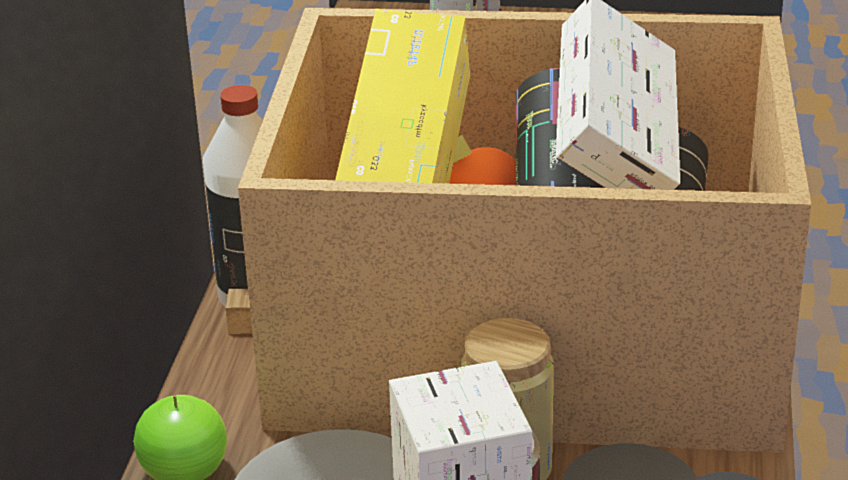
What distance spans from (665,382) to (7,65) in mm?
661

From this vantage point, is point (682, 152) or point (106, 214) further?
point (106, 214)

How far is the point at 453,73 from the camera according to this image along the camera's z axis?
1.301 metres

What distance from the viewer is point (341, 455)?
128.4 cm

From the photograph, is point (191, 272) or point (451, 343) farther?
point (191, 272)

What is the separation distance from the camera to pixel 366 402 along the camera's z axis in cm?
130.5

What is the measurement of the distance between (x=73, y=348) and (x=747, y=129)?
71.9 centimetres

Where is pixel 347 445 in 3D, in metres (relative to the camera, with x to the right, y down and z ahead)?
(-0.058, 0.155, 1.287)

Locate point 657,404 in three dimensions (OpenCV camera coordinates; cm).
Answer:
(17.5, 12.3, 127.8)

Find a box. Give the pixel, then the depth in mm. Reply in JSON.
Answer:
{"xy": [408, 100], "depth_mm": 1290}

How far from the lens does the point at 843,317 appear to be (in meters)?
3.058

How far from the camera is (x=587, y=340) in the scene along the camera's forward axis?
4.110ft

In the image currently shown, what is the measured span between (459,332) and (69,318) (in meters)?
0.598

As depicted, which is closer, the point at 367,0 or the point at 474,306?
the point at 474,306

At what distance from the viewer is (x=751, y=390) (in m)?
1.262

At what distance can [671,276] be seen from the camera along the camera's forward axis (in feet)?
3.986

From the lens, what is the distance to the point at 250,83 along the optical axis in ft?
12.759

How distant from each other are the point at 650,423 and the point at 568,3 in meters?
0.785
